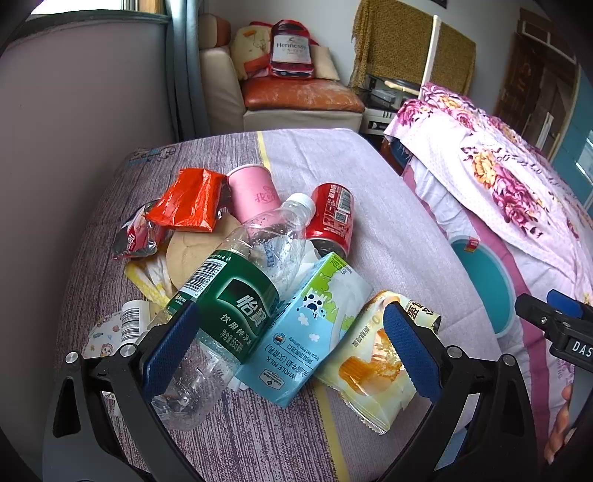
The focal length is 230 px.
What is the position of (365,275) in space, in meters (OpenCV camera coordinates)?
(0.087, 0.039, 0.254)

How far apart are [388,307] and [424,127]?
0.75 metres

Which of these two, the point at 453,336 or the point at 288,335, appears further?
the point at 453,336

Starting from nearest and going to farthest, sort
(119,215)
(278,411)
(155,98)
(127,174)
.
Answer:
(278,411) < (119,215) < (127,174) < (155,98)

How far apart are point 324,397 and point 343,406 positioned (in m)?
0.02

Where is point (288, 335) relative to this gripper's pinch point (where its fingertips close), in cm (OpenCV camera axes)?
(-0.1, 3.1, 2.2)

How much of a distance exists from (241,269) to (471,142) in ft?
2.32

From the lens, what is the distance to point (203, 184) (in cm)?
21.6

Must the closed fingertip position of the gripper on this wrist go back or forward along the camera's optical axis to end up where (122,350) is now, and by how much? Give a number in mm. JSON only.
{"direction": "back", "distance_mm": 70}

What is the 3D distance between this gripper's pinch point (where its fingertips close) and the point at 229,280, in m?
0.04

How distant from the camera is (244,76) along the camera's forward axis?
1.06m

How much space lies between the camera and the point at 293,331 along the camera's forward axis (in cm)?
15.4

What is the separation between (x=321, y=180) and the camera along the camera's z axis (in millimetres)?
360

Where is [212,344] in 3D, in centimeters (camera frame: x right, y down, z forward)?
(-4.4, 5.9, 11.6)

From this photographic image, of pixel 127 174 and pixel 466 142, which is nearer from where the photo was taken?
pixel 127 174

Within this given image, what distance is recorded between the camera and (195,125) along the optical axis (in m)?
0.91

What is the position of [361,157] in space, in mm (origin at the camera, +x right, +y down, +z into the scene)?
(145, -171, 426)

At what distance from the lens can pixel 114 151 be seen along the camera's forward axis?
0.46m

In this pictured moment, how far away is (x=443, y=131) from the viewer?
0.53 metres

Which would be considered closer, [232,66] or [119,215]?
[119,215]

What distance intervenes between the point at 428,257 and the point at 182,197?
12.45 inches

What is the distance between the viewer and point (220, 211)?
8.33 inches

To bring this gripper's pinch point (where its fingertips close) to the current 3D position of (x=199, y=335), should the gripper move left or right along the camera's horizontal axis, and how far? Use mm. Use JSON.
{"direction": "left", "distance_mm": 51}

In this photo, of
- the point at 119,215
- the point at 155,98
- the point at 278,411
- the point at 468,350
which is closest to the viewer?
the point at 278,411

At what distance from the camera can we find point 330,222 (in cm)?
23.4

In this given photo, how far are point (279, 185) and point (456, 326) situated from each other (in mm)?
321

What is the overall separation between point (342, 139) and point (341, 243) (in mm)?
338
